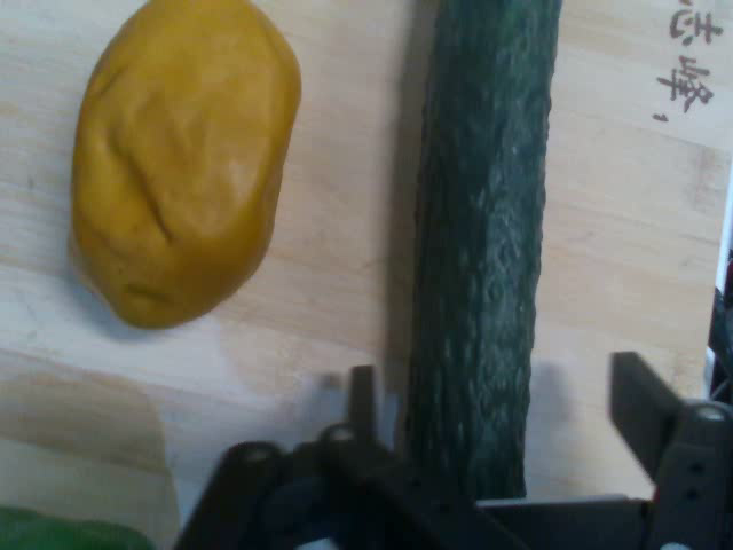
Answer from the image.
For the surface at (195, 163) versus the surface at (291, 307), the deeper object is the surface at (291, 307).
From the surface at (543, 308) to the surface at (195, 163) it is 12.1 cm.
Seen from the camera, the surface at (543, 308) lies at a depth of 22.4 cm.
The depth at the surface at (709, 375) is 22.7 cm.
